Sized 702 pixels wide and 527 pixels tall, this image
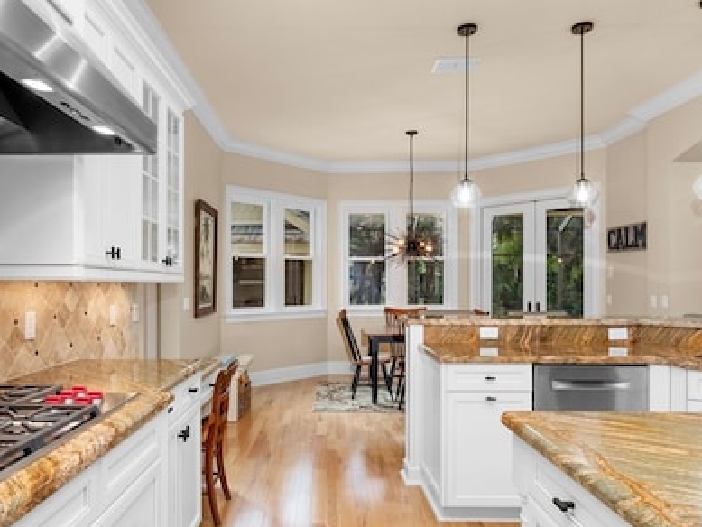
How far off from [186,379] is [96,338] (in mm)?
780

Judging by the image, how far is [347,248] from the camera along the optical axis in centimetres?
803

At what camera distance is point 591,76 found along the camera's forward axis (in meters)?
4.89

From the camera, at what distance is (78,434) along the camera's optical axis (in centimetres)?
135

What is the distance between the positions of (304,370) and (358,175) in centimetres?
274

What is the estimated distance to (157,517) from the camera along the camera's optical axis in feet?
6.24

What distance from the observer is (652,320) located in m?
3.79

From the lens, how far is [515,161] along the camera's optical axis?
766cm

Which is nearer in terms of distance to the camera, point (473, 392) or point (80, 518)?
point (80, 518)

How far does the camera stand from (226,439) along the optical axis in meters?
4.56

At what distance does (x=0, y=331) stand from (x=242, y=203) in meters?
5.01

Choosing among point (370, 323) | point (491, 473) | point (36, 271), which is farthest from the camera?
point (370, 323)

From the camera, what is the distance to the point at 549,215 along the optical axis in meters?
7.35

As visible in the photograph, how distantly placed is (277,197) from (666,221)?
166 inches

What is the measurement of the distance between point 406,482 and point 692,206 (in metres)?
3.57

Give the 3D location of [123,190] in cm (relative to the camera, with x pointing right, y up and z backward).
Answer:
(-101, 32, -253)

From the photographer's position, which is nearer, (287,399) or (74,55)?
(74,55)

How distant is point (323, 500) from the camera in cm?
333

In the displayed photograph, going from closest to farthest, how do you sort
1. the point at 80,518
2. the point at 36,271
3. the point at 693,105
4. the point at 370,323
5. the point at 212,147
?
the point at 80,518, the point at 36,271, the point at 693,105, the point at 212,147, the point at 370,323

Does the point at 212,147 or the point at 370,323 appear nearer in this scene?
the point at 212,147

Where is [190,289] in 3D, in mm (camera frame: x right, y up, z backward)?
(-1409, -234, -4974)

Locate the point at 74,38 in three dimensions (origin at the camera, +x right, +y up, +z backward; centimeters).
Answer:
(-65, 52, -136)

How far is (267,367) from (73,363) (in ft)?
15.0
